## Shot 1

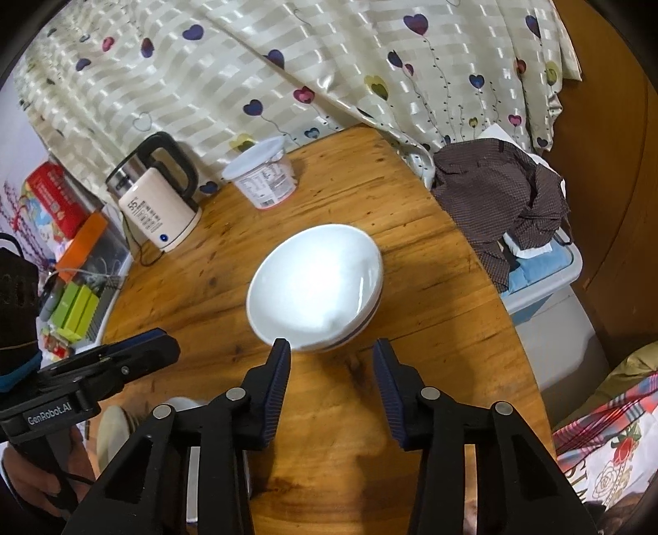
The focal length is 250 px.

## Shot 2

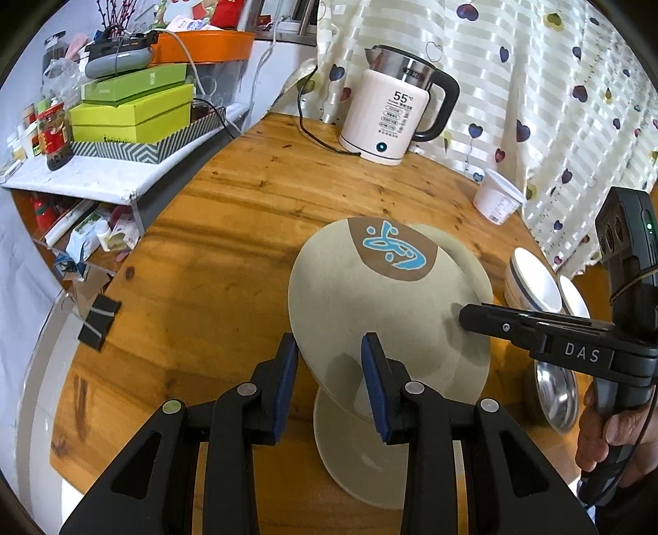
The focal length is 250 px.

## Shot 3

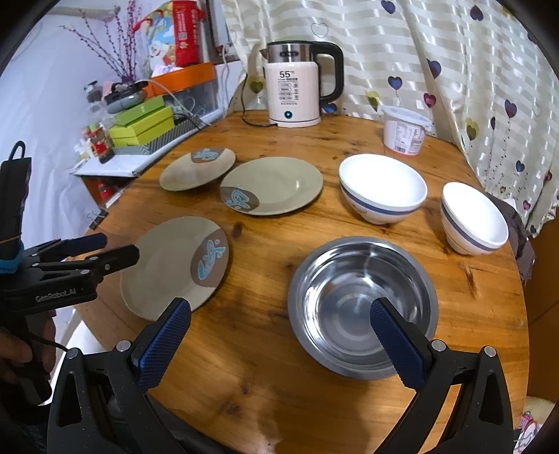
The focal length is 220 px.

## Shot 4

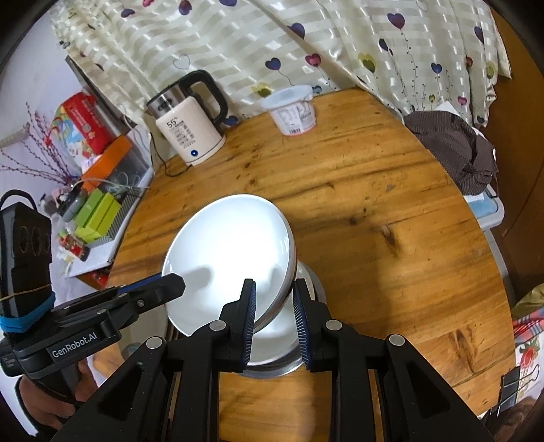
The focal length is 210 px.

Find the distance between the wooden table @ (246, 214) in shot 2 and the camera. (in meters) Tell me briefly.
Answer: I'd estimate 0.272 metres.
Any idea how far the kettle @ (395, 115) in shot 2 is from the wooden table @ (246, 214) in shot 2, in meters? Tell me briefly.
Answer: 0.330 metres
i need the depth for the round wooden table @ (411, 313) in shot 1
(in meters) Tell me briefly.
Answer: Maybe 0.205 metres.
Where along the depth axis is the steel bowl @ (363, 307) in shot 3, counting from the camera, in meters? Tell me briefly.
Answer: Somewhere near 0.185 metres.
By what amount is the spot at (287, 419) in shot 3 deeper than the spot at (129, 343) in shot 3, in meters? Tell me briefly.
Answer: It's 0.064 metres deeper.
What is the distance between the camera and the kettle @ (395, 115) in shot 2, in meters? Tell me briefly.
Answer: I'd say 0.384 metres.
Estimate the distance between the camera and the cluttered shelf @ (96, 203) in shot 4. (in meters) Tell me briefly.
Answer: 0.540 metres or so.
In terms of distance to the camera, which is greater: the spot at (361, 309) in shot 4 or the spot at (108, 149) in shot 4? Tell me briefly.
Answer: I'd go with the spot at (108, 149) in shot 4.
